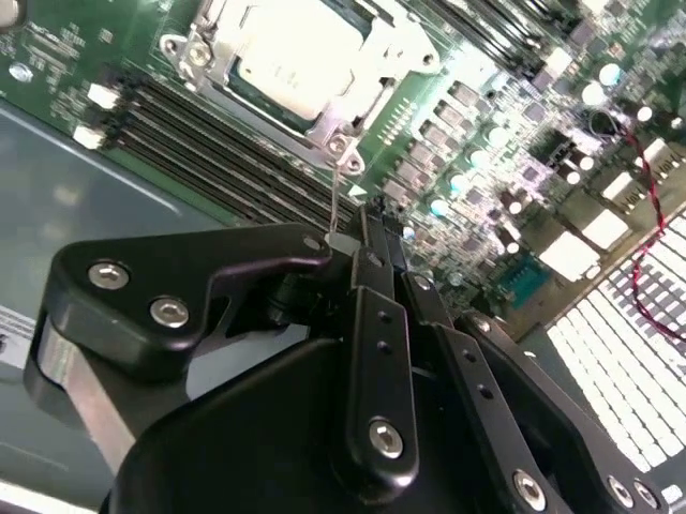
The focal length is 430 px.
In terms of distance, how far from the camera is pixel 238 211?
215 millimetres

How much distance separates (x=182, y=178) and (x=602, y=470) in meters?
0.196

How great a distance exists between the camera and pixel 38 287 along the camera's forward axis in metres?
0.258

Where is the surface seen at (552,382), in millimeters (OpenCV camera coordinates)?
(51, 31, 103)

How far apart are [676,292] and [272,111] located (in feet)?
0.587

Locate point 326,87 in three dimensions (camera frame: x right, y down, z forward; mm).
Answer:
(-6, -71, 179)

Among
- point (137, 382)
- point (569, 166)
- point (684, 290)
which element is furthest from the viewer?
point (569, 166)

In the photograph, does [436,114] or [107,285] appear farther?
[436,114]

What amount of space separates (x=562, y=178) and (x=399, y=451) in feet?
0.602

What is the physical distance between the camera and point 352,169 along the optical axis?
0.668 feet

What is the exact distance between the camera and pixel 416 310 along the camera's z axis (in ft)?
0.362

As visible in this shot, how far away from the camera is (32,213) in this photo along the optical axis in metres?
0.216

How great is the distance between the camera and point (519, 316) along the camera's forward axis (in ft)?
0.724

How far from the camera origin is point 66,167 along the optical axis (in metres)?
0.198

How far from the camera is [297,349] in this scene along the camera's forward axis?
0.084 m

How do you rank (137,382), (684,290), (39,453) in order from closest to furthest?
(137,382) < (684,290) < (39,453)

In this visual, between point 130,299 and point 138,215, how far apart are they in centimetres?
15.3

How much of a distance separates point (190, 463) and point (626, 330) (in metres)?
0.176

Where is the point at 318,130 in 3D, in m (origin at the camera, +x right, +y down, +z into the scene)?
(-0.010, -0.056, 0.189)

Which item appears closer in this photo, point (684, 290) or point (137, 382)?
point (137, 382)

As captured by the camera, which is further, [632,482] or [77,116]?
[77,116]

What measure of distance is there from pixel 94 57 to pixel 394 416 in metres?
0.198

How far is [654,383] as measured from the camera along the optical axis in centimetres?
14.9
